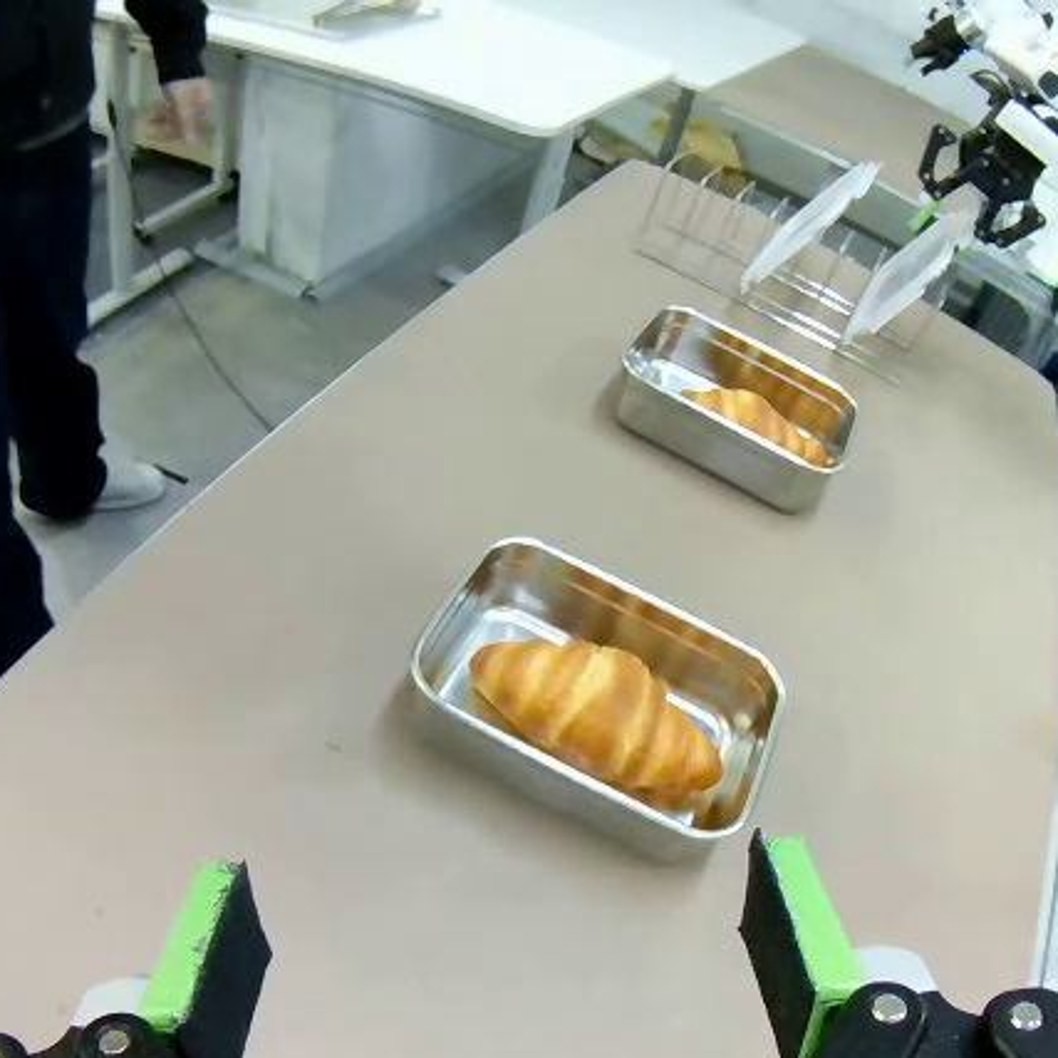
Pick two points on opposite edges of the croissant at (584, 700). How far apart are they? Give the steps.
Actual size: about 14.3 cm
Edges: (482, 650), (719, 768)
Apparent size = sqrt((719 - 482)^2 + (768 - 650)^2) = 265 px
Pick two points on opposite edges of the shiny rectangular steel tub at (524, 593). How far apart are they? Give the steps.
Actual size: about 12.6 cm
Edges: (546, 804), (649, 598)
Apparent size = sqrt((649 - 546)^2 + (804 - 598)^2) = 230 px
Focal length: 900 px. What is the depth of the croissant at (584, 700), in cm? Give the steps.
Depth = focal length * actual size / apparent size = 900 * 14.3 / 265 = 48.6 cm
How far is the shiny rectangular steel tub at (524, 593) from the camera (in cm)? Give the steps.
Depth = focal length * actual size / apparent size = 900 * 12.6 / 230 = 49.3 cm
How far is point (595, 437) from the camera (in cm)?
65.5
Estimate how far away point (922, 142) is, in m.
1.82
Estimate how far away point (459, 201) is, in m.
2.66
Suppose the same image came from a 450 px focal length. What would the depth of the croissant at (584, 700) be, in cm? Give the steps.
Depth = focal length * actual size / apparent size = 450 * 14.3 / 265 = 24.3 cm
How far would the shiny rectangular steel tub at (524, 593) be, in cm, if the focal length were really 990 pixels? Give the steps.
Depth = focal length * actual size / apparent size = 990 * 12.6 / 230 = 54.2 cm
